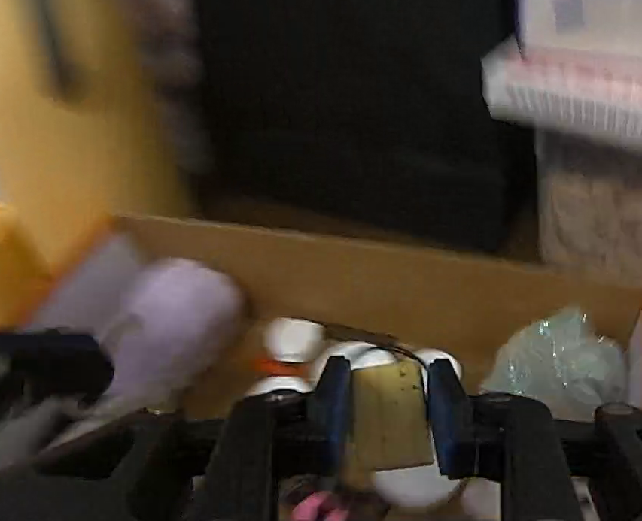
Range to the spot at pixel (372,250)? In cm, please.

Around 28.1 cm.

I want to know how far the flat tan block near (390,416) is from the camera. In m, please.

Around 0.128 m.

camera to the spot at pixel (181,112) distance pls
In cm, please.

Around 45.3 cm.

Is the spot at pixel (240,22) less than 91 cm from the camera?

Yes.

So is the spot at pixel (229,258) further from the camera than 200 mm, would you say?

Yes.

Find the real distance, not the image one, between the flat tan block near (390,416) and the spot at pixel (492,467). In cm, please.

Around 4.2 cm.

